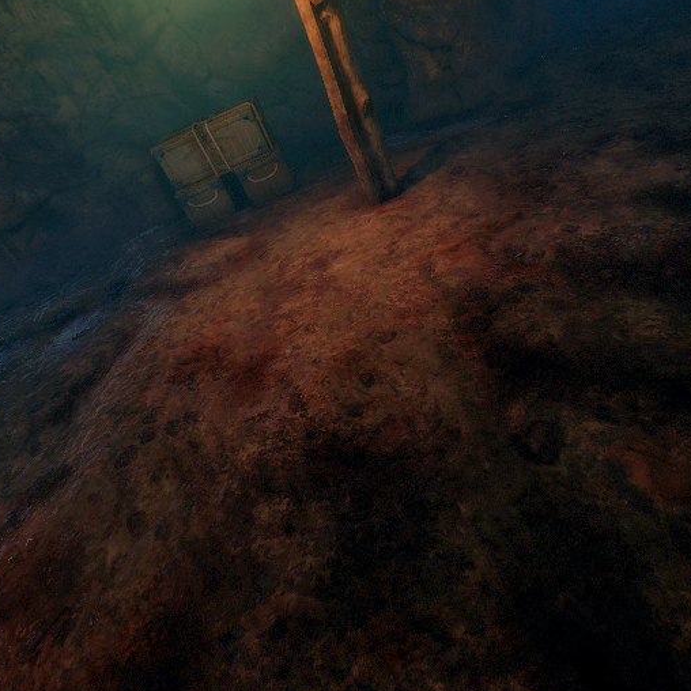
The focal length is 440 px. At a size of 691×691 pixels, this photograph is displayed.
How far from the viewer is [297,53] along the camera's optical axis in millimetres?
10050

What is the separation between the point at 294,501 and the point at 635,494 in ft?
6.20

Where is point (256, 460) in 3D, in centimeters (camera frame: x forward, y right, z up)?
(322, -64, -82)

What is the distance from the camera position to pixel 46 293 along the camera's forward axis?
9.44 metres

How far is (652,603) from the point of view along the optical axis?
72.5 inches

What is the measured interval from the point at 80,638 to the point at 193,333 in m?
2.98

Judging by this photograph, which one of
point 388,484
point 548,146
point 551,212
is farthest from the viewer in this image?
point 548,146

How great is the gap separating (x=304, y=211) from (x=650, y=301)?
18.1ft

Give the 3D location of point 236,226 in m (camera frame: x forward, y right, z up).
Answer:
(8.03, -2.04, 2.25)

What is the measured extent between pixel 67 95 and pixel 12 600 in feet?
37.2

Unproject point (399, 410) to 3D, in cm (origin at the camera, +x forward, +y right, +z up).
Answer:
(314, 39, -45)

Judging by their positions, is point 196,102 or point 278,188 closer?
point 278,188

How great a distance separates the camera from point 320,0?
4.70 m

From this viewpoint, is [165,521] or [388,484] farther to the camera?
[165,521]

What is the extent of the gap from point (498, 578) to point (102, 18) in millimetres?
12104

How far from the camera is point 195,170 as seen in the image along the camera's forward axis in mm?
8162

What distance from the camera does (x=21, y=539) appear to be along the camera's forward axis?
3486 mm

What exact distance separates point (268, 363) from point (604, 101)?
6340 mm

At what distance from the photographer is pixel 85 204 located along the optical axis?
10477mm

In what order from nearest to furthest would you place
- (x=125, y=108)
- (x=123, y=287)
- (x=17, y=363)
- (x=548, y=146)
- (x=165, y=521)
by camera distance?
(x=165, y=521) → (x=548, y=146) → (x=17, y=363) → (x=123, y=287) → (x=125, y=108)

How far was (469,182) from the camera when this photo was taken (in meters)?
5.65

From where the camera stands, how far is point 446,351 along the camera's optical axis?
3.42 meters

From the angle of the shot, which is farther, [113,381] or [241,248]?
[241,248]
